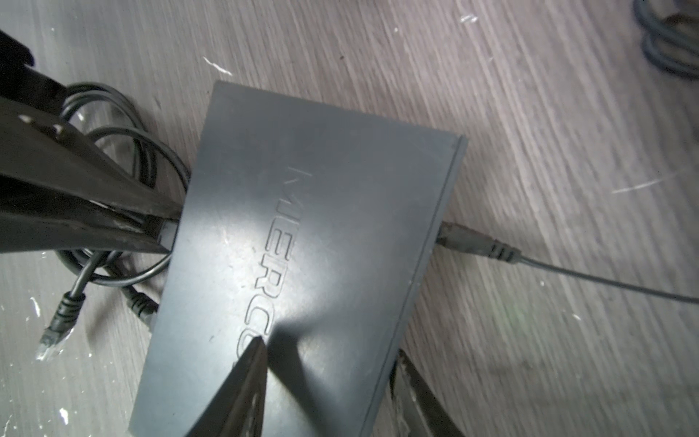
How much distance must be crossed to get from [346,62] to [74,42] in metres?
0.204

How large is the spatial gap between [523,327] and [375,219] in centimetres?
6.9

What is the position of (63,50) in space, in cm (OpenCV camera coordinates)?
(-19.5, -11.5, 17.5)

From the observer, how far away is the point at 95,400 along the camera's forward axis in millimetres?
164

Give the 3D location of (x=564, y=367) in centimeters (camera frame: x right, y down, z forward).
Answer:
(8.3, 5.0, 8.8)

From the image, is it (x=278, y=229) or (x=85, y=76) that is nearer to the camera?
(x=278, y=229)

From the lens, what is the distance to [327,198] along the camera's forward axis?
0.091 m

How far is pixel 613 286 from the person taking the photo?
0.084 metres

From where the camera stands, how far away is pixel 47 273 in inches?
7.09

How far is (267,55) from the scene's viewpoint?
12.6 centimetres

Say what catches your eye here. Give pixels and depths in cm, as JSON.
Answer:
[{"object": "thin power lead", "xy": [476, 246], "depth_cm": 8.7}]

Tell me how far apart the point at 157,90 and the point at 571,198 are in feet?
0.698

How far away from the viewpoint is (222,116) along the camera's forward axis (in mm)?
106

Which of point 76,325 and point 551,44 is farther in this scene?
point 76,325

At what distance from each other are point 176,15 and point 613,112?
0.214m

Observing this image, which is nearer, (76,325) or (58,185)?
(58,185)

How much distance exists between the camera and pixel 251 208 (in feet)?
0.330

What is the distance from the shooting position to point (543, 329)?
90 millimetres
